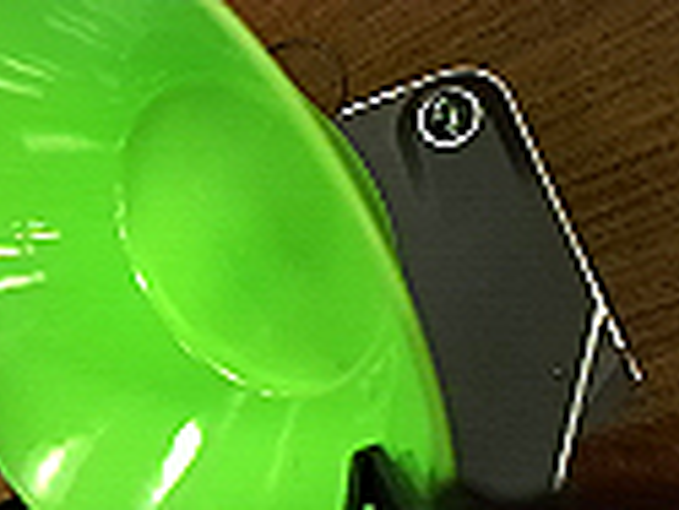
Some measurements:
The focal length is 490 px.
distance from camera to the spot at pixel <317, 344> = 0.168 meters
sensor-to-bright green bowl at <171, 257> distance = 0.181 meters
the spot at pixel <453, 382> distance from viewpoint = 0.404 meters
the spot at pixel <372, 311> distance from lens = 0.153 meters
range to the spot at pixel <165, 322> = 0.188 meters
